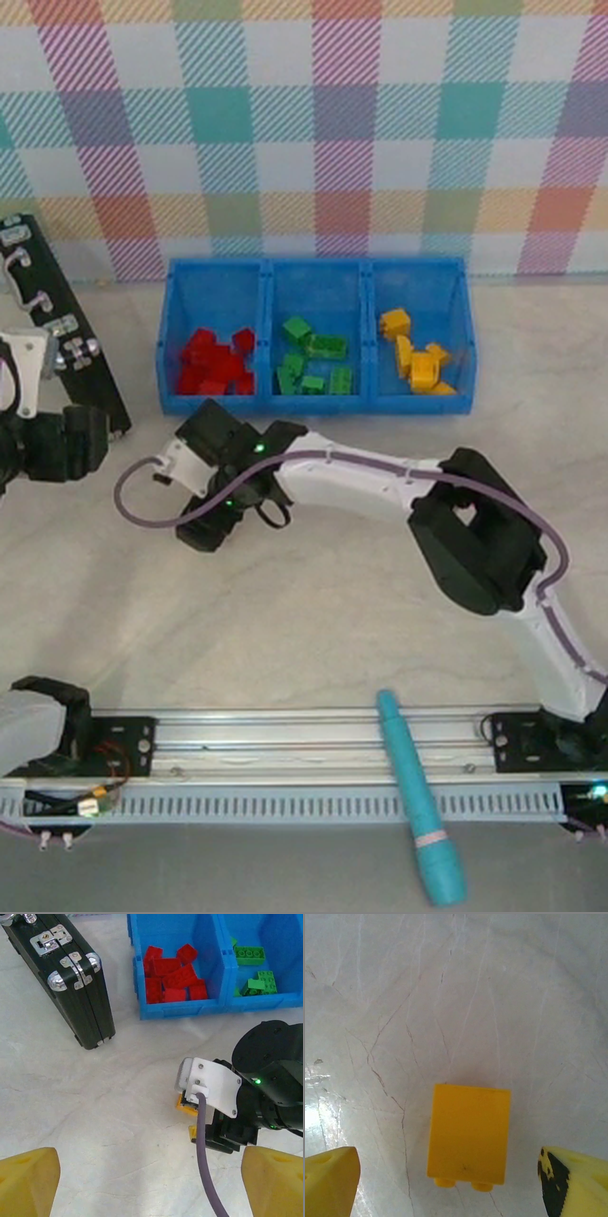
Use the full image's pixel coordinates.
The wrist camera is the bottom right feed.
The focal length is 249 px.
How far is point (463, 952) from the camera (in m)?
0.139
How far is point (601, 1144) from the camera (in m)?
0.128
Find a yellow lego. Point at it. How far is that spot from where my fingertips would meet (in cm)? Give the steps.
Where the fingertips would meet: pixel (448, 1160), depth ~ 9.3 cm
Yellow lego: pixel (468, 1135), depth ~ 10.0 cm
Forward = object depth - fingertip depth = 10.0 - 9.3 = 0.7 cm
Right of the fingertips ~ 0.8 cm
Down from the fingertips ~ -0.7 cm
Total distance = sqrt(forward**2 + right**2 + down**2) = sqrt(0.7**2 + 0.8**2 + (-0.7)**2) = 1.3 cm
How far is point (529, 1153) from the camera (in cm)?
12.9
